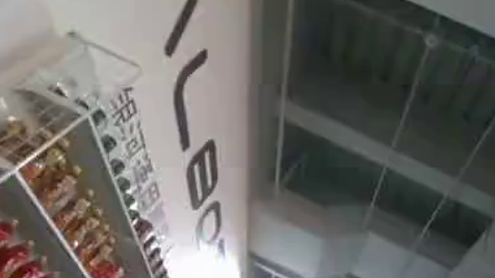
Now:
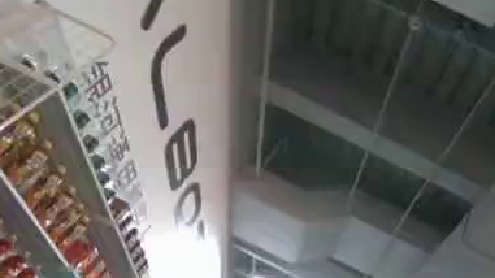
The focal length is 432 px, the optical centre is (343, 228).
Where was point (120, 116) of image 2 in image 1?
[144, 139]
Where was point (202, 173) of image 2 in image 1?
[222, 192]
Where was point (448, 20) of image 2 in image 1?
[464, 36]
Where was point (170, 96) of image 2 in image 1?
[192, 118]
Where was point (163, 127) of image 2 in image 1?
[184, 149]
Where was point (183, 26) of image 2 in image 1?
[204, 51]
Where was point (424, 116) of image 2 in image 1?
[441, 131]
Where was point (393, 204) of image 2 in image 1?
[411, 220]
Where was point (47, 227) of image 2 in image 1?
[75, 249]
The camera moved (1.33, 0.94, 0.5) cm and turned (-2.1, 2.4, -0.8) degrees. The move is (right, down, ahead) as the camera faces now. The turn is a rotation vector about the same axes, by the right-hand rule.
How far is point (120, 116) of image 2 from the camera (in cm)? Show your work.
Match in image 1: (144, 139)
Lens distortion: small
Without the rotation = (144, 139) rotated by (2.1, -2.4, 0.8) degrees = (121, 117)
Disparity in x = 121 - 120 = 1 px, too small to triangulate
Depth by eye ≈ 261.6 cm
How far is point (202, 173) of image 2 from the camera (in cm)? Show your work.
Match in image 1: (222, 192)
Lens distortion: small
Without the rotation = (222, 192) rotated by (2.1, -2.4, 0.8) degrees = (202, 174)
Disparity in y = 174 - 173 = 1 px, too small to triangulate
Depth by eye ≈ 435.1 cm
